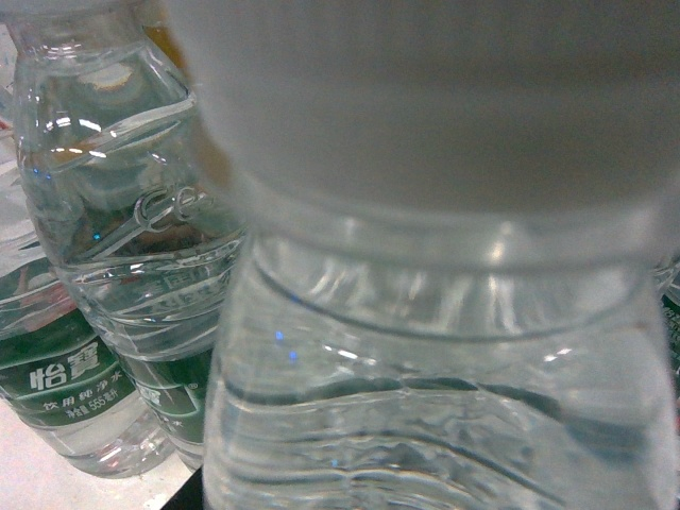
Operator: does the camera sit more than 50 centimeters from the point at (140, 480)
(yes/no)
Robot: no
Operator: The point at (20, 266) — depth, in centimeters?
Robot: 13.2 centimeters
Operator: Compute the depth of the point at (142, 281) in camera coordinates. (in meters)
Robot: 0.118 meters
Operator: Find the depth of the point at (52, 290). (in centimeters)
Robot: 14.0 centimeters
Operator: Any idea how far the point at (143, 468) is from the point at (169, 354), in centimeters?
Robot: 12.7 centimeters
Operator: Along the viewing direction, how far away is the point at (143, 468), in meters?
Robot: 0.218 meters
